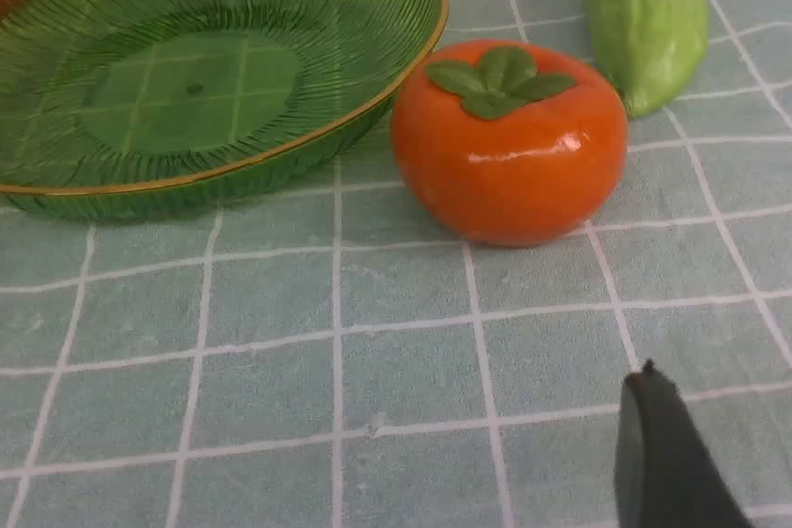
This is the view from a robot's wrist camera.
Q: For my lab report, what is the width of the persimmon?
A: 8.4cm
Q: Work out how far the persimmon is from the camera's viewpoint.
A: 27.3cm
